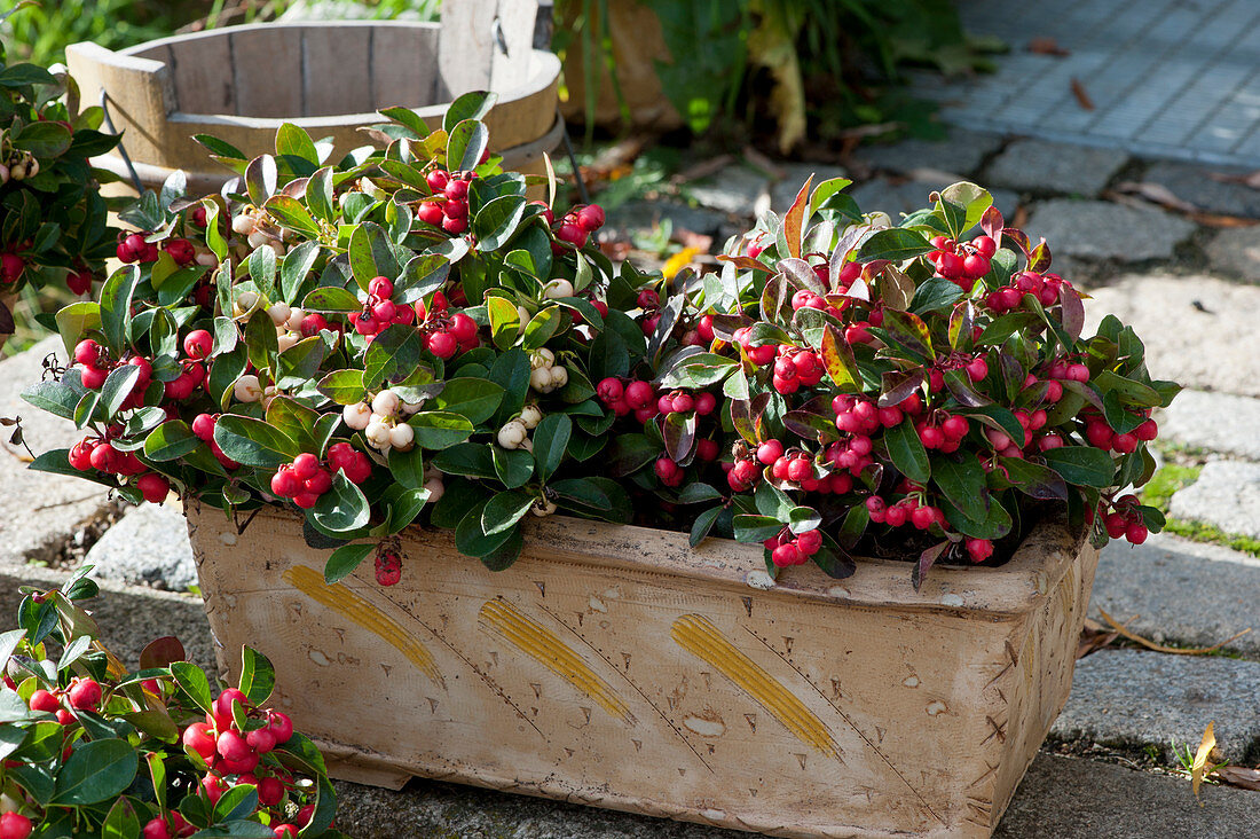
The distance from the rectangular planter near x=666, y=673 to the fallen dry leaf near x=1162, y=647 is 31 cm.
The distance between the lens and the wooden barrel is 114 cm.
From the viewpoint of this photo, the rectangular planter is 77 cm away.
The depth at pixel x=768, y=12 is 156 cm.
Given pixel x=125, y=104 and pixel x=906, y=194, the farther one from the lens is pixel x=906, y=194.
